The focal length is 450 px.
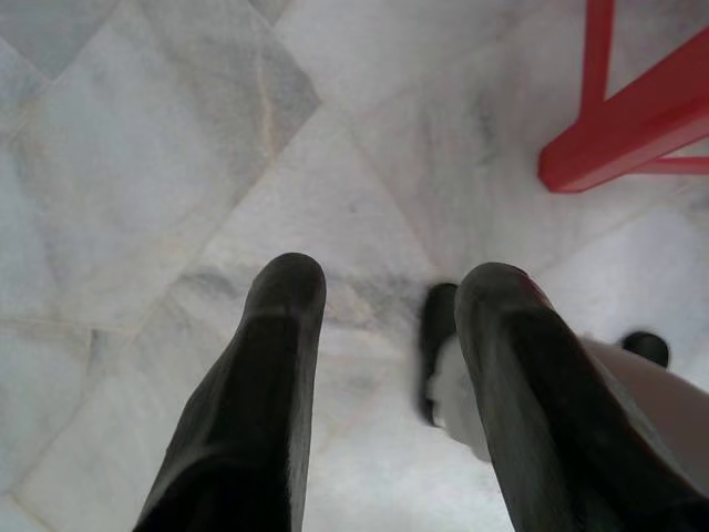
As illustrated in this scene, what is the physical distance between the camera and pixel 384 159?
0.637 meters

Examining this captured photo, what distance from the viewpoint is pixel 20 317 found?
2.257ft

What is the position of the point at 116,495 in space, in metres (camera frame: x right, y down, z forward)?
(-0.364, 0.356, 0.680)

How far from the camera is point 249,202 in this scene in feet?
2.128

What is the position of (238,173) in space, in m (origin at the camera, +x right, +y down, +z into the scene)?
(-0.170, -0.128, 0.650)

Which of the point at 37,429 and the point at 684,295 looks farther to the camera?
the point at 37,429

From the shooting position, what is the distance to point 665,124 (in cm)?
39.5

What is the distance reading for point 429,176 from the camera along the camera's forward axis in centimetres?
63.3

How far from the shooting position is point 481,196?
630 mm

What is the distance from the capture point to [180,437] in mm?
62

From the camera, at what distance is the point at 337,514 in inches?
25.20

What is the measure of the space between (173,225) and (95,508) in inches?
17.69

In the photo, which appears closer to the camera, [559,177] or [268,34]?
[559,177]

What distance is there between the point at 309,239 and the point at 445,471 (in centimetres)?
37.9

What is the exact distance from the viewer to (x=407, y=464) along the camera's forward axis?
63.4 centimetres

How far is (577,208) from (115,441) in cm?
75.8

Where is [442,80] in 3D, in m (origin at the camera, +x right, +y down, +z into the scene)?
(0.121, -0.256, 0.633)

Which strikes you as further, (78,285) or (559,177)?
(78,285)

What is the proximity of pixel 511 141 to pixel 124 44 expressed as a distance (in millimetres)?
584

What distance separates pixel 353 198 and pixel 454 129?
0.564 ft

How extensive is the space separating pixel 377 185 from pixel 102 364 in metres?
0.491
